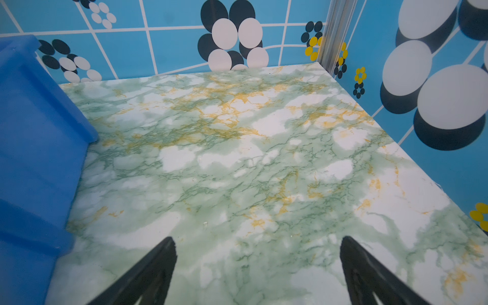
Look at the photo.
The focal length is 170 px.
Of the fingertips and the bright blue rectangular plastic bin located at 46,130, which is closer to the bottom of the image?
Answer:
the fingertips
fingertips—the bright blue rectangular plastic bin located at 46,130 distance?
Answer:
0.227 metres
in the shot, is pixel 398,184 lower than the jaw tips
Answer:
no
